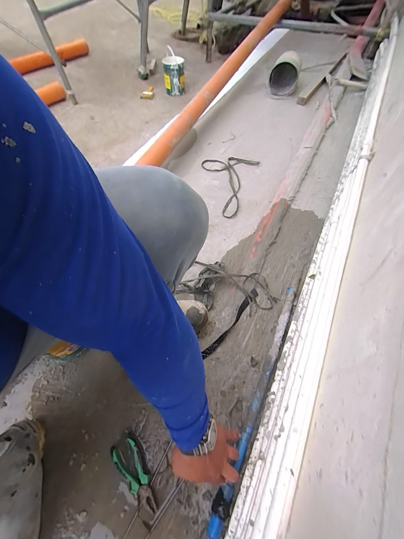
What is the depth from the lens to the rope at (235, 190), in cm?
106.4
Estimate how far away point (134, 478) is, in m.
0.517
